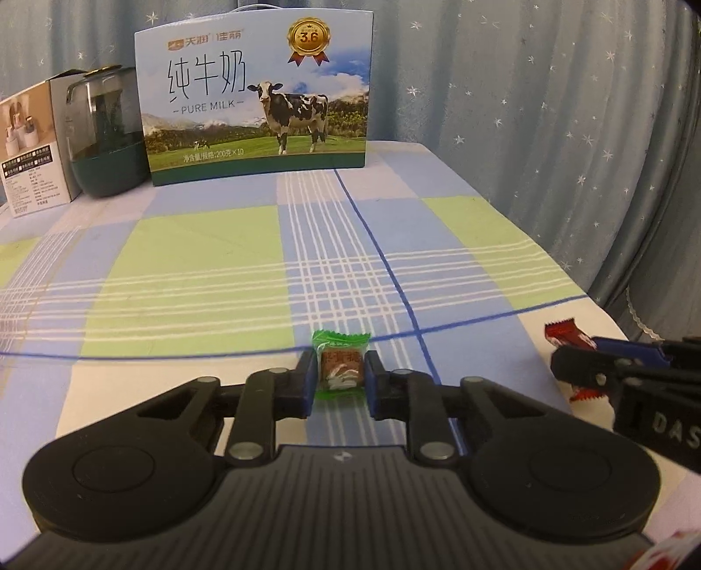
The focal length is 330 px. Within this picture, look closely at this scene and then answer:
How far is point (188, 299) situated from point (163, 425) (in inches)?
5.99

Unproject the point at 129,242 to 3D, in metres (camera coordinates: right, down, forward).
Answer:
(-0.192, -0.031, 0.250)

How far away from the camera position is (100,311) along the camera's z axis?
18.5 centimetres

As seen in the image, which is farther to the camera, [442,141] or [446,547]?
[442,141]

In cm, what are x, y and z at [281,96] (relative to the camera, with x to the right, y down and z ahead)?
(-6.7, -20.1, 32.0)

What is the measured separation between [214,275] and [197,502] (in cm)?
19.4

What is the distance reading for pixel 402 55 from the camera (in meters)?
0.463

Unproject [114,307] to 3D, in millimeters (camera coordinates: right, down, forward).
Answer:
(-160, 21, 190)

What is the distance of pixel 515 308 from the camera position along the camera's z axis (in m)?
0.204

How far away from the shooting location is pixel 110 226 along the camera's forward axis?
0.272m

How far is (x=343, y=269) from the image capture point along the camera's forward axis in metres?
0.231

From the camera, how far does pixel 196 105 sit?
0.996ft

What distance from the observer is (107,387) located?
5.59 inches

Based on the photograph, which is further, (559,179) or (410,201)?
(559,179)

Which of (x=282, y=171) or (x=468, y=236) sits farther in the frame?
(x=282, y=171)

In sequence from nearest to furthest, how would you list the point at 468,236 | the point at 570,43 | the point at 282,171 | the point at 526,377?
the point at 526,377 < the point at 468,236 < the point at 282,171 < the point at 570,43

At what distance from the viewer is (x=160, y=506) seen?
0.130 feet

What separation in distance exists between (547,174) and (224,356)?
35.05 inches

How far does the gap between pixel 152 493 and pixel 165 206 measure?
1.054 feet

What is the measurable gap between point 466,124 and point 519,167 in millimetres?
247

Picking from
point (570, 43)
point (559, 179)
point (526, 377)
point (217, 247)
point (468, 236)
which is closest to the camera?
point (526, 377)

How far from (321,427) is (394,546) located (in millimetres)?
110

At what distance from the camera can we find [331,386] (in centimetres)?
14.1
